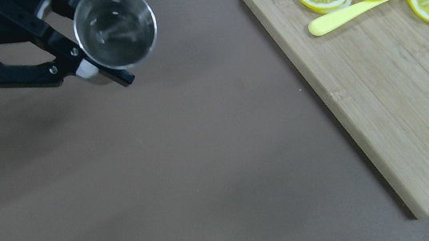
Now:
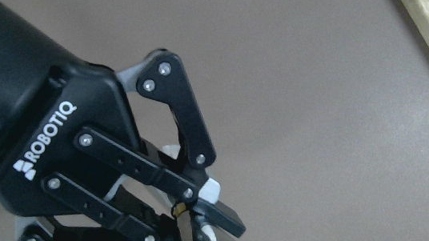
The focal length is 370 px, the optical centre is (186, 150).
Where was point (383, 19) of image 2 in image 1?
[304, 107]
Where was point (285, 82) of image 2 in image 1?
[226, 151]
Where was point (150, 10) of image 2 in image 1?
[120, 96]
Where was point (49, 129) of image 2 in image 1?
moved
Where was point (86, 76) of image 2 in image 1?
moved
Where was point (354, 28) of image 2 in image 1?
[282, 113]
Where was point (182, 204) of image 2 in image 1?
moved
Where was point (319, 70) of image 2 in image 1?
[255, 142]
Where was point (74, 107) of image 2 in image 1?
moved
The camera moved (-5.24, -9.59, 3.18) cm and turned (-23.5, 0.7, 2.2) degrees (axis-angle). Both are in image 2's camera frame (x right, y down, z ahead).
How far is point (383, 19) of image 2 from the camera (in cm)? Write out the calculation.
Match in image 1: (304, 107)
Lens distortion: small
Without the rotation = (304, 107) rotated by (23.5, -0.7, -2.2) degrees = (311, -70)
Parallax in y = -70 - 19 = -89 px
Pixels from centre = -70 - 150 = -220 px
Depth = (focal length × move down - pixels from centre × move ahead) / parallax = (370 × (-9.59) - (-220) × 3.18) / (-89) = (-3548.3 - (-699.6)) / (-89) = -2848.7 / (-89) = 32.0 cm
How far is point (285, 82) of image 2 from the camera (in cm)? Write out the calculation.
Match in image 1: (226, 151)
Lens distortion: small
Without the rotation = (226, 151) rotated by (23.5, -0.7, -2.2) degrees = (222, -11)
Parallax in y = -11 - 82 = -93 px
Pixels from centre = -11 - 150 = -161 px
Depth = (focal length × move down - pixels from centre × move ahead) / parallax = (370 × (-9.59) - (-161) × 3.18) / (-93) = (-3548.3 - (-511.98)) / (-93) = -3036.32 / (-93) = 32.6 cm
